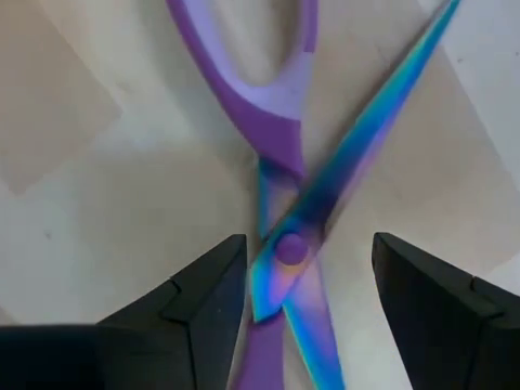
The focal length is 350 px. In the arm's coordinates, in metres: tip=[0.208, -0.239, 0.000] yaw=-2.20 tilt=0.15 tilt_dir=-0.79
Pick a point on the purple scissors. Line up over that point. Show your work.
Purple scissors: pixel (262, 108)
Spot straight below the gripper: (317, 249)
Error right in the image: about -0.017 m
Error up in the image: about 0.043 m
Image right, in the arm's axes = (cos(yaw), sin(yaw)) = (cos(-2.20), sin(-2.20)) = (-0.589, -0.808)
Image up, in the arm's axes = (-sin(yaw), cos(yaw)) = (0.808, -0.589)
Move = error right * image right + error up * image up = -0.017 * (-0.589, -0.808) + 0.043 * (0.808, -0.589) = (0.045, -0.012) m
Goal = tip + move = (0.208, -0.239) + (0.045, -0.012) = (0.253, -0.251) m
Distance to move = sqrt(0.045^2 + (-0.012)^2) = 0.047 m
Lined up before moving (within 0.02 m)? 0.047 >= 0.02, so no
